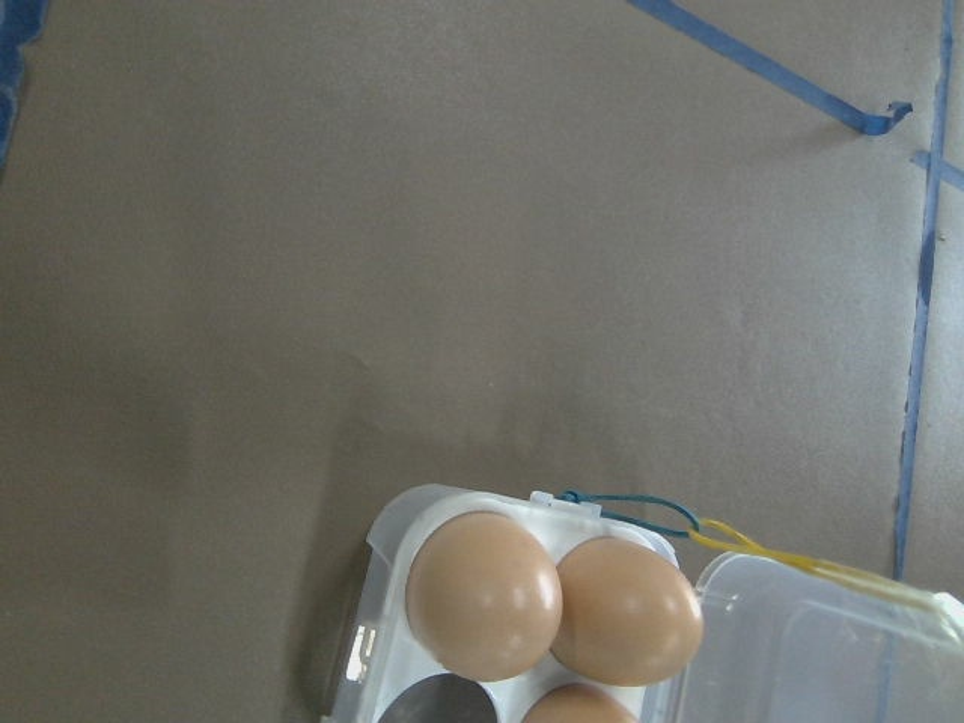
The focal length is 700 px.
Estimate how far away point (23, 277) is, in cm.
18.9
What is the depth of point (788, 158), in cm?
33.7
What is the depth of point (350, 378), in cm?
23.1
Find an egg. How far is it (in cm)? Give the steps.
Pixel: (607, 648)
Edge pixels: (625, 683), (633, 542)
Size in pixels = √((633 - 625)² + (683 - 542)²) = 141 px
Physical size ≈ 4.1 cm
Depth = focal length · physical size / size in pixels = 700 · 4.1 / 141 = 20.4 cm
